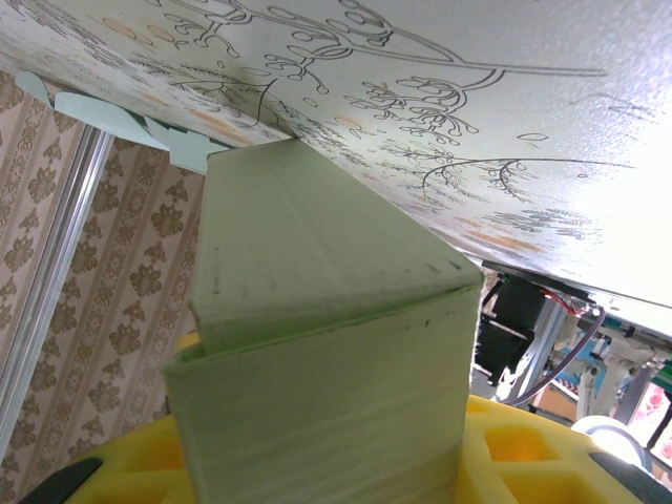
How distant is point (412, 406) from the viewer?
0.06 meters

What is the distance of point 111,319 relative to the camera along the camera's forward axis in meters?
0.86

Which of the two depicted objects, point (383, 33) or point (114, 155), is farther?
point (114, 155)

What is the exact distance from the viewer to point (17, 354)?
0.82 metres

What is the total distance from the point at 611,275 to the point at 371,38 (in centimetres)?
23.6

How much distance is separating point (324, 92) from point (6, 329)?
959mm

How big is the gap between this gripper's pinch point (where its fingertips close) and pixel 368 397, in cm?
3.9

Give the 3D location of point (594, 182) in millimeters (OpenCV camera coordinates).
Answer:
(57, -15, 90)

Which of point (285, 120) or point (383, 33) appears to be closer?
point (383, 33)

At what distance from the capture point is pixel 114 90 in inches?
10.80

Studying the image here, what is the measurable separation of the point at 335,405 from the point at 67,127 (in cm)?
88.1

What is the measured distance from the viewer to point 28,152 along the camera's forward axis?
674mm

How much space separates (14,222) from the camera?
70.2 cm

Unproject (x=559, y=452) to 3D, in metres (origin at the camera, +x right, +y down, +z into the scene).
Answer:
(0.034, 0.031, 0.062)

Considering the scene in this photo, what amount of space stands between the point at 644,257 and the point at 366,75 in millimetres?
134

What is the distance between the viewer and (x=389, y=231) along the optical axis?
7.3 centimetres

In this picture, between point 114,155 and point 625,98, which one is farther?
point 114,155

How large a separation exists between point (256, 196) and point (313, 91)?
0.110ft

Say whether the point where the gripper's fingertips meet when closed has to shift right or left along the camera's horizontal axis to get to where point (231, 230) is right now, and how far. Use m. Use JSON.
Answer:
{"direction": "left", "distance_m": 0.021}

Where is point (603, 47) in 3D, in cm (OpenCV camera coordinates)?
(3.0, -2.3, 4.5)

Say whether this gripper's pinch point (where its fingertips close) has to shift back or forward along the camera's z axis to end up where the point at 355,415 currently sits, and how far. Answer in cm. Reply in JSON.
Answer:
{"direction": "back", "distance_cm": 3.5}

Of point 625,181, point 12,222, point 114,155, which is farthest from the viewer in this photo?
point 114,155

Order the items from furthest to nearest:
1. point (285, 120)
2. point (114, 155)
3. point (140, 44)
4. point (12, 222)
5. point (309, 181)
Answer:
point (114, 155)
point (12, 222)
point (285, 120)
point (140, 44)
point (309, 181)

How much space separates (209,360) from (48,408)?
3.533 ft

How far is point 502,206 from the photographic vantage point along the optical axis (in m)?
0.16

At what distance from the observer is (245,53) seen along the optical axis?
9.4cm

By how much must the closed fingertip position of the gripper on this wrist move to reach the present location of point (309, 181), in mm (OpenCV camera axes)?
(-9, -53, 11)
